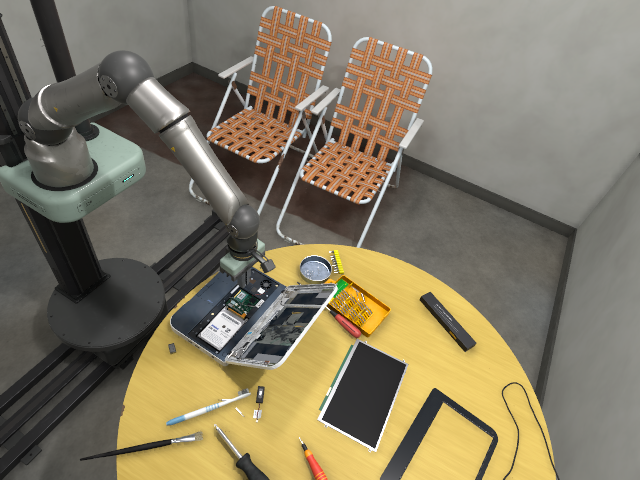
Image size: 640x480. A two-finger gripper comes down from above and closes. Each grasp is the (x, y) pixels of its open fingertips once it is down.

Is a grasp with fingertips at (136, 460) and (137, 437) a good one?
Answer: Yes

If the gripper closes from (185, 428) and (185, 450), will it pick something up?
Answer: No

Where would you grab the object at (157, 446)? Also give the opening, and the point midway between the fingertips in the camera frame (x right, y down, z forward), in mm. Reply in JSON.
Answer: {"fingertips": [[159, 431], [159, 457]], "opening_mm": 51, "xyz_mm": [-329, 419, 881]}

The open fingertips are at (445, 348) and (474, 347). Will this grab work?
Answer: No

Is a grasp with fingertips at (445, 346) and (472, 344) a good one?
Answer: No

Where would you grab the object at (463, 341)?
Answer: [[436, 328], [458, 318]]

